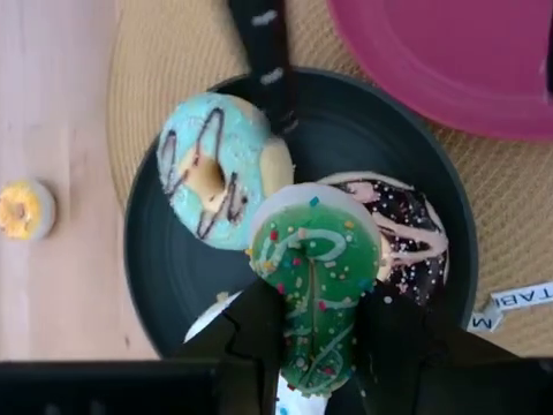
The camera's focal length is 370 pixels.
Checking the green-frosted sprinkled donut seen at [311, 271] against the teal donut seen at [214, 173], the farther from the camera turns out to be the teal donut.
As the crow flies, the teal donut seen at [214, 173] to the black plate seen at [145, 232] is seven centimetres.
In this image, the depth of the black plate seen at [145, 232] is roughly twenty-three centimetres.
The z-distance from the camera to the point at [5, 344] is thirty-two centimetres.
